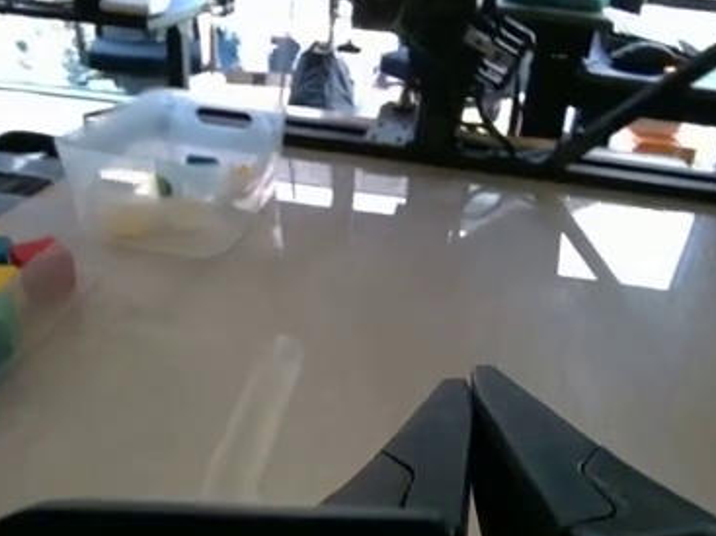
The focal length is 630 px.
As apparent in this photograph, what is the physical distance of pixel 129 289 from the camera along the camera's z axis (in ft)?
1.54

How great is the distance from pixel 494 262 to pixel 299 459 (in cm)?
28.2

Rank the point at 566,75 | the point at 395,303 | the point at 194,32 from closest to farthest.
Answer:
the point at 395,303
the point at 566,75
the point at 194,32

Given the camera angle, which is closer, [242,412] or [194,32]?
[242,412]

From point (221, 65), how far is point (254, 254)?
10.097ft

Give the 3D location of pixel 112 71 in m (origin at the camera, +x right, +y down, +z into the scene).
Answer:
(-1.058, -0.848, 2.802)

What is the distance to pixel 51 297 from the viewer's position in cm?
42.8

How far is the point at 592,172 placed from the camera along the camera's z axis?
0.73 meters

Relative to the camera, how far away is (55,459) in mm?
323

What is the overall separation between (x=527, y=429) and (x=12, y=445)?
1.076 ft

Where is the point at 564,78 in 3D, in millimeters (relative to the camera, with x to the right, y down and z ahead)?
(335, -306, 1018)

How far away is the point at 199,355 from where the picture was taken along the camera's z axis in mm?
404

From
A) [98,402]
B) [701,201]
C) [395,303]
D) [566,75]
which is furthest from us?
[566,75]

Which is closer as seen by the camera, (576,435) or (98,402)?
(576,435)

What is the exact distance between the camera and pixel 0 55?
3.17 meters

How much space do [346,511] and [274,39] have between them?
139.13 inches

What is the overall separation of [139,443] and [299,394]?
93 mm

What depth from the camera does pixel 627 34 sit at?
1122 mm

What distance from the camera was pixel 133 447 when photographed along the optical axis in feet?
1.09

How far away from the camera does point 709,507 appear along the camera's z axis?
12.63 inches

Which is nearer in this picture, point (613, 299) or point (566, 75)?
point (613, 299)

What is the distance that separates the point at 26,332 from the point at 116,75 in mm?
2737

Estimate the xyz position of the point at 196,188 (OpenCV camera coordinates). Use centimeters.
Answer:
(-12.1, -5.9, 48.2)
